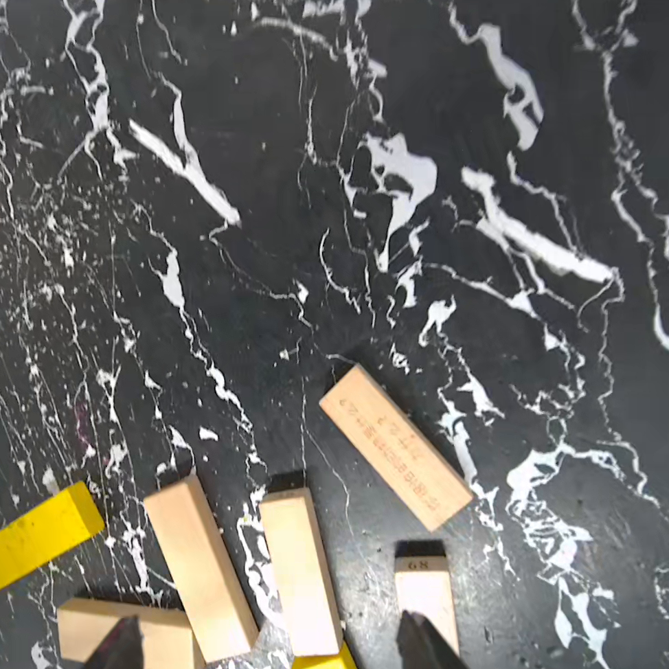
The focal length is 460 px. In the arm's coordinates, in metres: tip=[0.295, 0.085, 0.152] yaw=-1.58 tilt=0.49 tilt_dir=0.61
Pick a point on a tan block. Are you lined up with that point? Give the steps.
Tan block: at (360, 409)
Going straight down, the gripper lands at: (362, 464)
Error right in the picture: about 0.001 m
Error up in the picture: about 0.028 m
Picture right, in the arm's axes = (cos(yaw), sin(yaw)) = (cos(-1.58), sin(-1.58)) = (-0.009, -1.000)
Picture up, in the arm's axes = (-sin(yaw), cos(yaw)) = (1.000, -0.009)
Move = error right * picture right + error up * picture up = 0.001 * (-0.009, -1.000) + 0.028 * (1.000, -0.009) = (0.028, -0.001) m
Target = tip + move = (0.295, 0.085) + (0.028, -0.001) = (0.323, 0.084) m
Length of the move = sqrt(0.028^2 + (-0.001)^2) = 0.028 m
Lined up (within 0.02 m)? 0.028 >= 0.02, so no
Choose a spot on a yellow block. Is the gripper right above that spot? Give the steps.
Yellow block: at (63, 520)
Going straight down, the gripper lands at: (362, 464)
Error right in the picture: about -0.169 m
Error up in the picture: about -0.041 m
Picture right, in the arm's axes = (cos(yaw), sin(yaw)) = (cos(-1.58), sin(-1.58)) = (-0.009, -1.000)
Picture up, in the arm's axes = (-sin(yaw), cos(yaw)) = (1.000, -0.009)
Move = error right * picture right + error up * picture up = -0.169 * (-0.009, -1.000) + (-0.041) * (1.000, -0.009) = (-0.039, 0.169) m
Target = tip + move = (0.295, 0.085) + (-0.039, 0.169) = (0.256, 0.254) m
Length of the move = sqrt((-0.039)^2 + 0.169^2) = 0.173 m
Lined up (within 0.02 m)? 0.173 >= 0.02, so no
